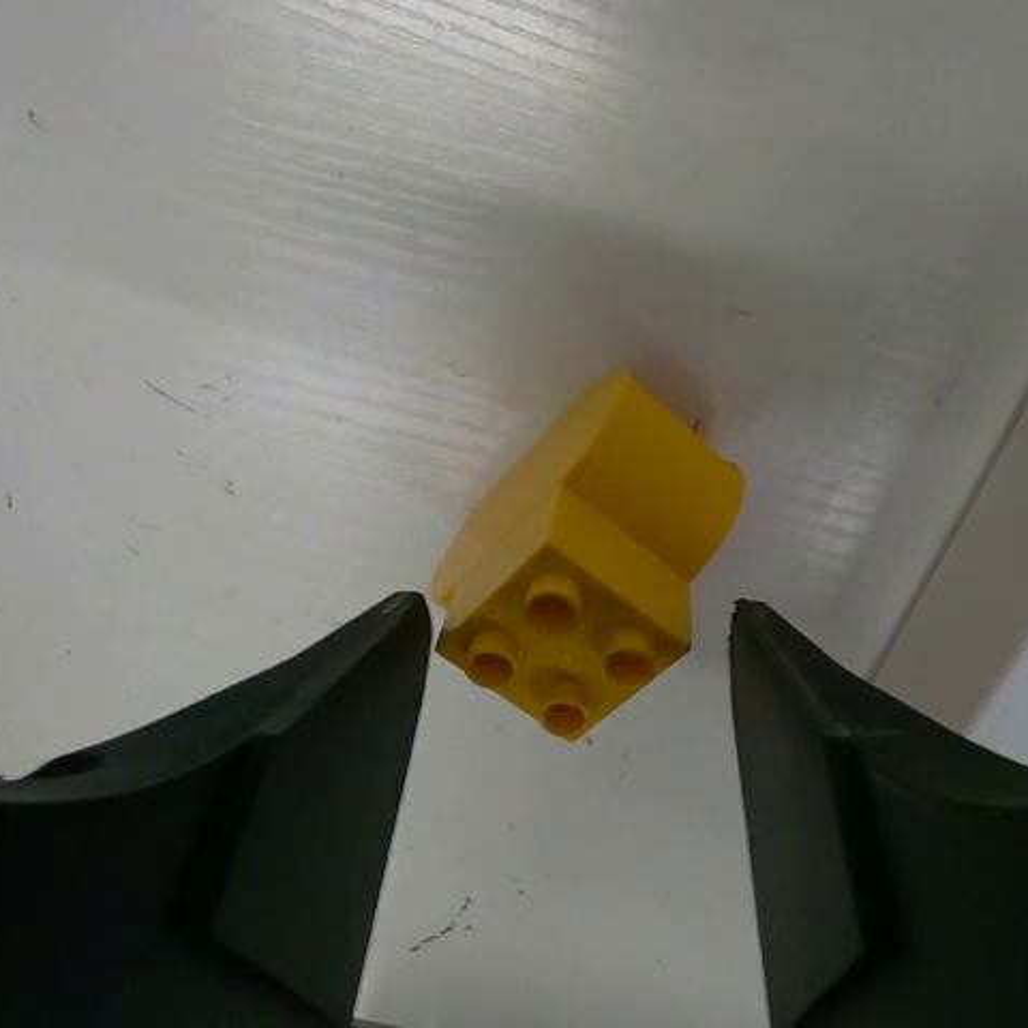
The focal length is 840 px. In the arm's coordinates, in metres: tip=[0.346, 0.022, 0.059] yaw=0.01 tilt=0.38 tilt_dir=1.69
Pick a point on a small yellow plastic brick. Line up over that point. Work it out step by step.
Small yellow plastic brick: at (562, 587)
Going straight down, the gripper lands at: (567, 615)
Error right in the image ≈ 0.001 m
Error up in the image ≈ 0.014 m
Image right, in the arm's axes = (cos(yaw), sin(yaw)) = (cos(0.01), sin(0.01)) = (1.000, 0.010)
Image up, in the arm's axes = (-sin(yaw), cos(yaw)) = (-0.010, 1.000)
Move = error right × image right + error up × image up = 0.001 × (1.000, 0.010) + 0.014 × (-0.010, 1.000) = (0.001, 0.014) m
New position = tip + move = (0.346, 0.022) + (0.001, 0.014) = (0.347, 0.036) m
Distance to move = √(0.001² + 0.014²) = 0.014 m
Lined up already (within 0.02 m)? 0.014 < 0.02, so yes
